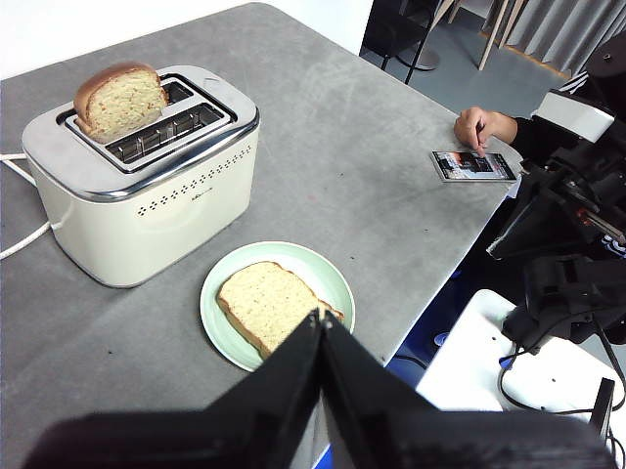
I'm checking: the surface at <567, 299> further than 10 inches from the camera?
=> yes
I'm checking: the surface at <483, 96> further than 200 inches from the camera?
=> no
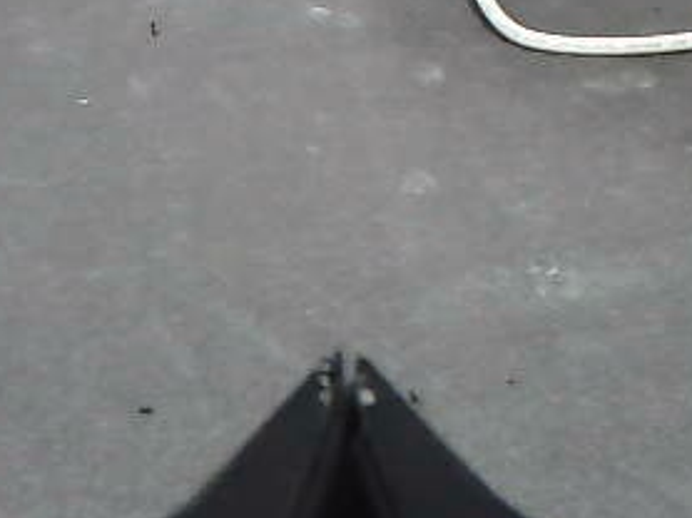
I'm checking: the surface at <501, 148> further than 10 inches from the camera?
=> yes
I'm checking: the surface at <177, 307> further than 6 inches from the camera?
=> yes
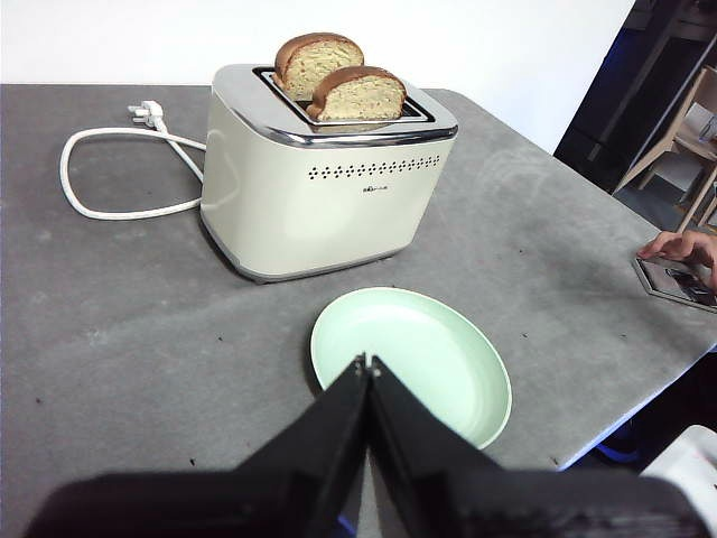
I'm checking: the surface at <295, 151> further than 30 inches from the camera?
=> no
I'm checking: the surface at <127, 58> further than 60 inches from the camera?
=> no
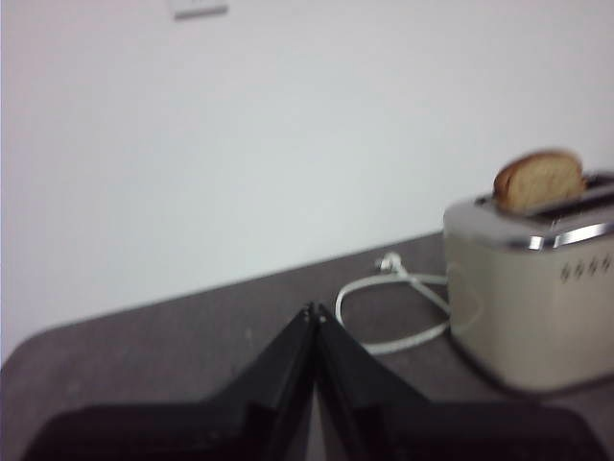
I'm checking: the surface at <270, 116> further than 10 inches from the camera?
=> yes
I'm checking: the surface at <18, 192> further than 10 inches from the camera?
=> yes
